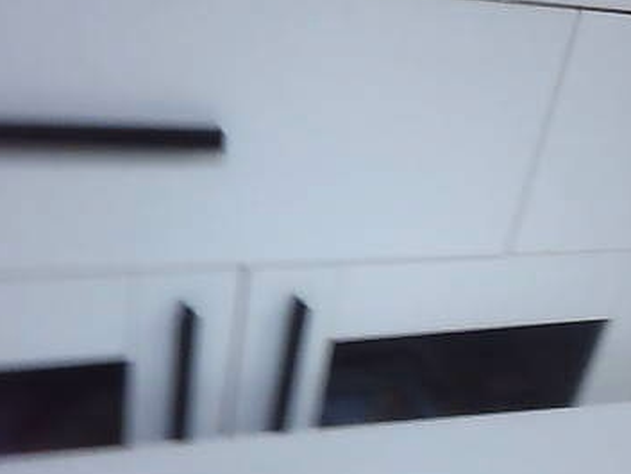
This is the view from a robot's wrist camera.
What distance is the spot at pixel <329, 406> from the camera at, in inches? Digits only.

25.3

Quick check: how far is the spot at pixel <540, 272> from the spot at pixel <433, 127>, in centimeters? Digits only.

17.3

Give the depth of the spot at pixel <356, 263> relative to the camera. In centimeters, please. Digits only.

57.4

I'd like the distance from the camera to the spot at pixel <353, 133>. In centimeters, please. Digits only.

51.7

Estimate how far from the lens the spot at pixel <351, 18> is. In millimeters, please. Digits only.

477

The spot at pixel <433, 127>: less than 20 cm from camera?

no

